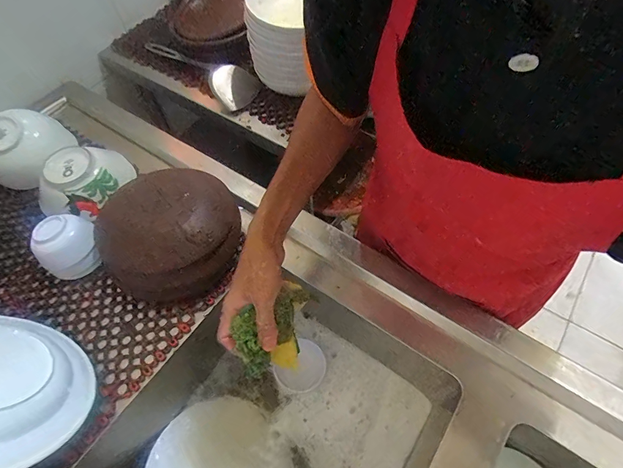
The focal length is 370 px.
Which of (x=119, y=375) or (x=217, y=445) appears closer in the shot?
(x=119, y=375)

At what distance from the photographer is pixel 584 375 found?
47.7 cm

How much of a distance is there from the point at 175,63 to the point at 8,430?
0.737 metres

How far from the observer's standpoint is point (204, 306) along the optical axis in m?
0.557

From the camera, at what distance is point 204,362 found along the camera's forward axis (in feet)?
2.227

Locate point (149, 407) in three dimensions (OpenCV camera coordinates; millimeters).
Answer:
(-273, 292, 630)

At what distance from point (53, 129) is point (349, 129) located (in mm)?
609

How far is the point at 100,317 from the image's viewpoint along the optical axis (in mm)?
551

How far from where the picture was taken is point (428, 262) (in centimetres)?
49.7

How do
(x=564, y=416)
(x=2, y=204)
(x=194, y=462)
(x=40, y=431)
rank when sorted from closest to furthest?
1. (x=40, y=431)
2. (x=564, y=416)
3. (x=194, y=462)
4. (x=2, y=204)

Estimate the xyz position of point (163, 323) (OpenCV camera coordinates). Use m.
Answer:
(-0.216, 0.130, 0.547)

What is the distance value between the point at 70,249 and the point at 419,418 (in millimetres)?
603

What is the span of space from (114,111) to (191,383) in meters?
0.657

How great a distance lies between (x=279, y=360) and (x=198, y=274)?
0.184m

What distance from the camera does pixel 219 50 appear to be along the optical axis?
773 mm

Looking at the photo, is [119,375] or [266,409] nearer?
[119,375]

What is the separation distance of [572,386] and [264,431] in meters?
0.460

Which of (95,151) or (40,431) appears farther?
(95,151)

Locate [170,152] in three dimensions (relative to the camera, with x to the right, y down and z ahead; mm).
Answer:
(-291, -168, 772)

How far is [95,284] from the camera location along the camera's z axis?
1.912 feet

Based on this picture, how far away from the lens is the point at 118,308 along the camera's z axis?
0.560 m

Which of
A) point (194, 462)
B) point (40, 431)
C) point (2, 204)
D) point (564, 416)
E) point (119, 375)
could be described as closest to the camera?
point (40, 431)

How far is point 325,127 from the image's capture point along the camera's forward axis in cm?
44.5
